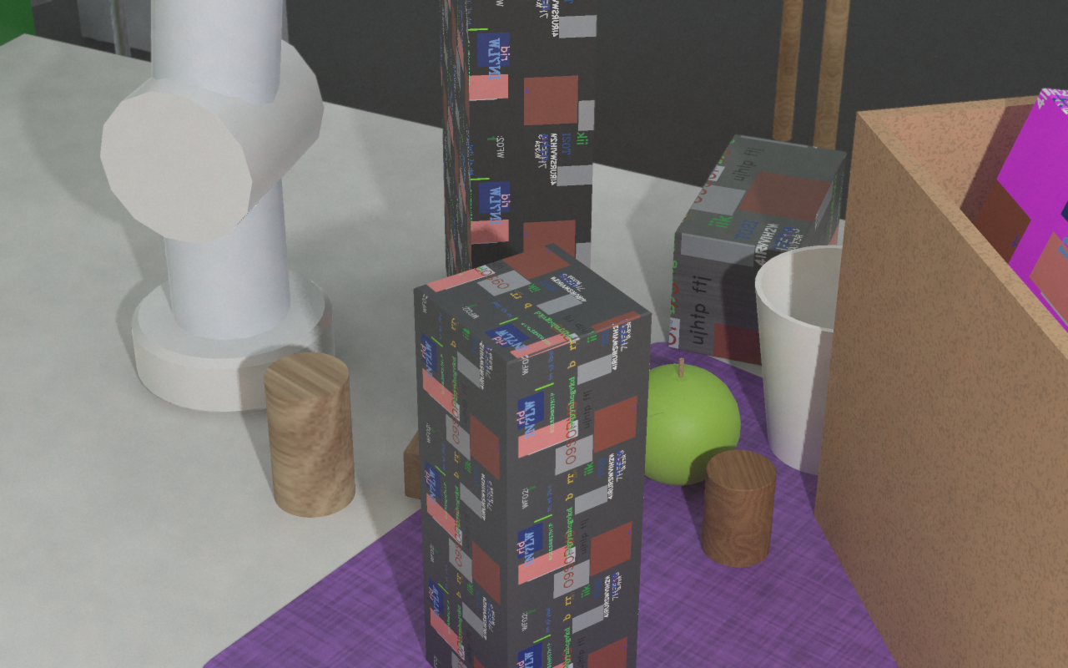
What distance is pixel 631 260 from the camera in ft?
3.740

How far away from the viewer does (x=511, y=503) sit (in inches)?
28.13

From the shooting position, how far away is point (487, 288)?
0.725 m

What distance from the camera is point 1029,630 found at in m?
0.689

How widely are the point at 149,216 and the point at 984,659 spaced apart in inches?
18.59

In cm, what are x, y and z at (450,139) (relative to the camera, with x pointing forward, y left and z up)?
(101.6, 4.6, 10.7)

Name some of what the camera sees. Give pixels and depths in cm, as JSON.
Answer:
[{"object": "box", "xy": [744, 233], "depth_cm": 101.1}]

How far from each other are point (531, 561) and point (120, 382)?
37.1 cm

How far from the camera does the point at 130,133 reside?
92.5cm

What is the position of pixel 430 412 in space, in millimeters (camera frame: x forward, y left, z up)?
(747, 42, -32)

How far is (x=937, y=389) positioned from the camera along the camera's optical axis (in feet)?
2.459

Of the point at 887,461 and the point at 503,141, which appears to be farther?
the point at 503,141

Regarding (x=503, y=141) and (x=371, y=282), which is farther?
(x=371, y=282)

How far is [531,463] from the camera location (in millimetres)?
711

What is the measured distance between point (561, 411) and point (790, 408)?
0.254m

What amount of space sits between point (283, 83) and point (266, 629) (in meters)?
0.287

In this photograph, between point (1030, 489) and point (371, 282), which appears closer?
point (1030, 489)

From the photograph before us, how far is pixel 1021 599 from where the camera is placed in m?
0.692
